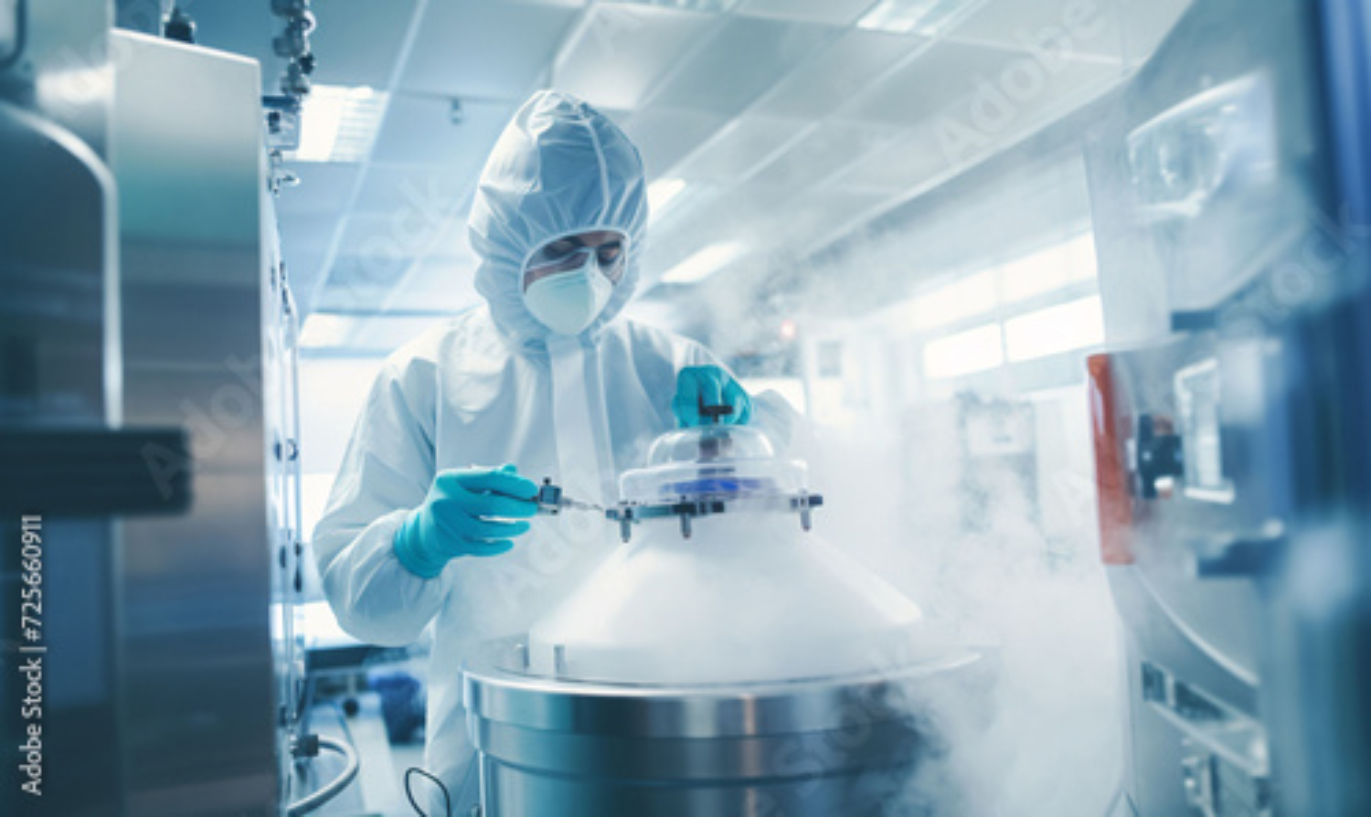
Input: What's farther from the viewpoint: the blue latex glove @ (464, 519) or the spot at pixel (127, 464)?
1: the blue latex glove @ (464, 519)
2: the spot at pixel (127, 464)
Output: 1
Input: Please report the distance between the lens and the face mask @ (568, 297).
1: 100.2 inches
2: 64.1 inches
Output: 2
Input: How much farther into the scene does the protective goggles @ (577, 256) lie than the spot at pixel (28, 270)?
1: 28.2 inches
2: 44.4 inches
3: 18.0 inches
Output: 1
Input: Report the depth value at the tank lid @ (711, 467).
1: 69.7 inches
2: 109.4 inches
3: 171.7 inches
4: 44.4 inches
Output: 4
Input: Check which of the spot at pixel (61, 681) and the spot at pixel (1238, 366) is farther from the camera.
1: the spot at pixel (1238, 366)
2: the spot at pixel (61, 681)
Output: 2
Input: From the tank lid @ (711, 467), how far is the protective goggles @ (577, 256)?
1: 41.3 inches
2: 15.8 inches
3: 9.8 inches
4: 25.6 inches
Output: 4
